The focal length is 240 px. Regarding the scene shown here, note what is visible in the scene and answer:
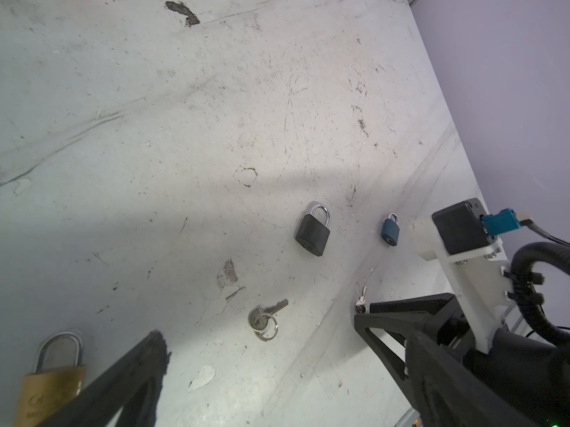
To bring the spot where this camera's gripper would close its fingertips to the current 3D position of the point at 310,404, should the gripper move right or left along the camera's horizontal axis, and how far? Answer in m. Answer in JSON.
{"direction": "right", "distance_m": 0.021}

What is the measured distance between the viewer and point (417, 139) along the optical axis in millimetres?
434

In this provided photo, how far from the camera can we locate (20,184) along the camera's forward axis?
15.0cm

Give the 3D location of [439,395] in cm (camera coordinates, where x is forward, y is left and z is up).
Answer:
(7.8, -5.0, -5.6)

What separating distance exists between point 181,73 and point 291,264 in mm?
196

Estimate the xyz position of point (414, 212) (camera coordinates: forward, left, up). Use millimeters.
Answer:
(367, -200, 2)

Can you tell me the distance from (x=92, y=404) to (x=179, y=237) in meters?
0.13

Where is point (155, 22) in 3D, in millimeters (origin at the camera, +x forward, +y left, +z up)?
(224, 120, 166)

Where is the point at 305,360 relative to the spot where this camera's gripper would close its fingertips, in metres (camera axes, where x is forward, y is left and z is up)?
(0.120, -0.017, -0.072)

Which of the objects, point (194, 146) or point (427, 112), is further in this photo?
point (427, 112)

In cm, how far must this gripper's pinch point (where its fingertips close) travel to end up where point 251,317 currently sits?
11.2

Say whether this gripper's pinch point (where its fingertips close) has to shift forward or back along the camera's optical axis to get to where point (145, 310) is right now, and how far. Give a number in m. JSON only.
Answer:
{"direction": "forward", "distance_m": 0.071}

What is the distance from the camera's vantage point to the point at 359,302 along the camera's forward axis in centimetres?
26.4

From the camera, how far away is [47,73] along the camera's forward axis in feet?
0.56

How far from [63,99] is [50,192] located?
6.5 centimetres

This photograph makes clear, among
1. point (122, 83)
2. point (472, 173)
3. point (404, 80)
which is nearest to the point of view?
point (122, 83)

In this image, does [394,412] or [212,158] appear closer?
[212,158]

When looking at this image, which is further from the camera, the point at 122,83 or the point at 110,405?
the point at 122,83

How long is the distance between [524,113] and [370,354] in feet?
1.95

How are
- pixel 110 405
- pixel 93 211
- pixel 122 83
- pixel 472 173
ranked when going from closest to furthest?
1. pixel 110 405
2. pixel 93 211
3. pixel 122 83
4. pixel 472 173

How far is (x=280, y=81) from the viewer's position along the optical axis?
28.8 cm

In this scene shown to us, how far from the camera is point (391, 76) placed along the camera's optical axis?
445 mm

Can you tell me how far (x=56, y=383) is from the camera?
0.427 ft

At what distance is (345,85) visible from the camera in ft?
1.17

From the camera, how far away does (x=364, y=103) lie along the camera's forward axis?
374mm

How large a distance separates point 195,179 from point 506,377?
0.25 metres
